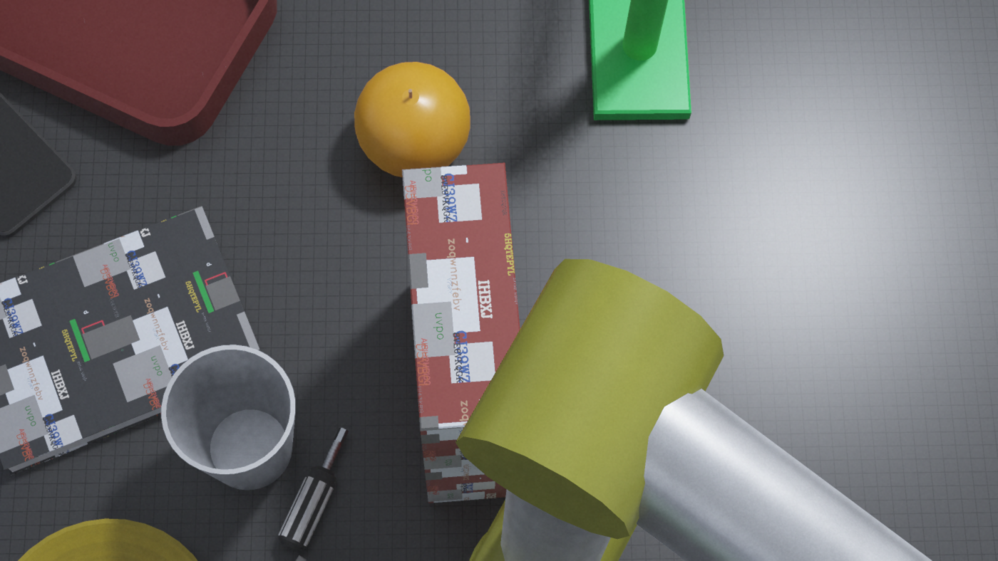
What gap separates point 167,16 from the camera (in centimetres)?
125.5

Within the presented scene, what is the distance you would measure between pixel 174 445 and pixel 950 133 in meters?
0.616

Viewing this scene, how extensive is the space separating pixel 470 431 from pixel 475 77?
0.657m

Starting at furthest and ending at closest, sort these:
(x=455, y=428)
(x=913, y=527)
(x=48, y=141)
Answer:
(x=48, y=141) → (x=913, y=527) → (x=455, y=428)

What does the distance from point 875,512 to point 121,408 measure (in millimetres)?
525

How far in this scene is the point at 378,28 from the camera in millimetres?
1258

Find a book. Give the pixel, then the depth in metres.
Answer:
(109, 336), 1.155 metres

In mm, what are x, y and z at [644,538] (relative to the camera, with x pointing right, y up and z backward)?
(100, -177, -1133)

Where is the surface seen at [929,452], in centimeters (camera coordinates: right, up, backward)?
(30.1, -12.1, -115.6)

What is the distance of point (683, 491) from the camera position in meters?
0.618

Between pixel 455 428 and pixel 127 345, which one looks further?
pixel 127 345

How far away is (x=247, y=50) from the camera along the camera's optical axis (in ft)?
4.040

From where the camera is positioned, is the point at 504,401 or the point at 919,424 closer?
the point at 504,401

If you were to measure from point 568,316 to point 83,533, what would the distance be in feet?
1.933

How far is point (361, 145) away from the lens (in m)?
1.185

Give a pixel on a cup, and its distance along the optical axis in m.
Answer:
[232, 416], 1.152 m

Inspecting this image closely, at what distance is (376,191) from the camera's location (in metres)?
1.214

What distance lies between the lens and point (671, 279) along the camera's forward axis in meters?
1.195

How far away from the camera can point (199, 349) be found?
115.3 cm
